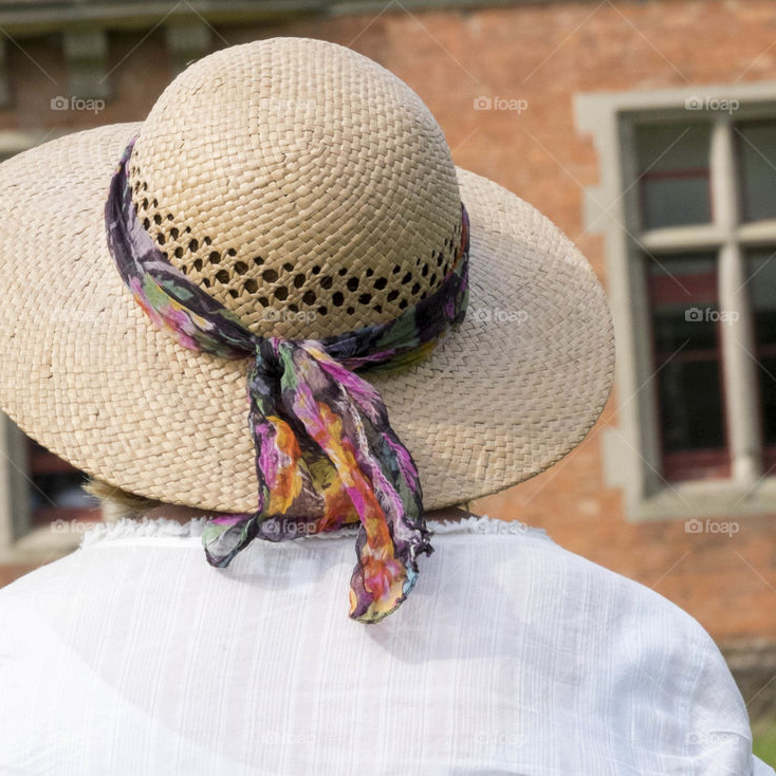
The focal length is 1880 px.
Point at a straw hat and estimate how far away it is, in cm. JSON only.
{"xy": [287, 260], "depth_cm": 103.0}
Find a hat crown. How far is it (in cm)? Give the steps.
Location: (297, 187)
Endpoints: (148, 117), (453, 260)
Size in pixels = sqrt((453 - 148)^2 + (260 - 117)^2) = 337 px
Physical size: about 18.6 cm
Depth = focal length * physical size / size in pixels = 1880 * 18.6 / 337 = 103.8 cm
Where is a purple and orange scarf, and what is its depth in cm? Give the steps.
Location: (309, 414)
Endpoints: (123, 156), (414, 579)
Size in pixels = sqrt((414 - 123)^2 + (579 - 156)^2) = 513 px
Physical size: about 28.0 cm
Depth = focal length * physical size / size in pixels = 1880 * 28.0 / 513 = 102.6 cm
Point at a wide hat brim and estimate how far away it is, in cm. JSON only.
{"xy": [197, 399], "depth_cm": 107.4}
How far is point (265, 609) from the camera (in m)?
0.979
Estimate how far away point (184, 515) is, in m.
1.040
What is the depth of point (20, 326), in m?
1.138
